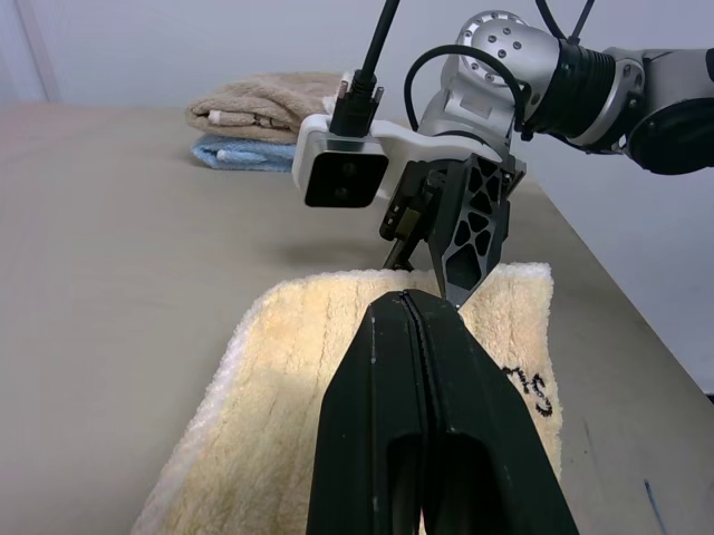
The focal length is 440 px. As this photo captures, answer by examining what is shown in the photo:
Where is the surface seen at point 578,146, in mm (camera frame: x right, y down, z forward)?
(163, -90, 319)

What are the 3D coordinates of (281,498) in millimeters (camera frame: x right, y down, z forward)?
(-25, 77, 145)

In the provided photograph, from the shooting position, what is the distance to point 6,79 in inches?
31.33

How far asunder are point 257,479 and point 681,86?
31.4 centimetres

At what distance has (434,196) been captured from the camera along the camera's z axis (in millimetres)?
220

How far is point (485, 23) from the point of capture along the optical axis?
0.288m

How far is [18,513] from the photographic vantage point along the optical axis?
0.519 ft

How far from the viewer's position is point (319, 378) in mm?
181

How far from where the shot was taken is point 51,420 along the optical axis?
0.193 meters

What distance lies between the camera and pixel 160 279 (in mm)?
291

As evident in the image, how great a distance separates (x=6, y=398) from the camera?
0.664ft

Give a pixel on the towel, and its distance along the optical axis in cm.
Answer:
(280, 380), 18.3 cm

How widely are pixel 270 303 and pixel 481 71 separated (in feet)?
0.633

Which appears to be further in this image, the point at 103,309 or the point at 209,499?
the point at 103,309

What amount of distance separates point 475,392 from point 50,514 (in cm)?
17.4

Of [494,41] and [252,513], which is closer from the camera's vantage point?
[252,513]

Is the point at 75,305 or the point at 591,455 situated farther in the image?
the point at 75,305

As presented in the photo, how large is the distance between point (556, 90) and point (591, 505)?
9.47 inches
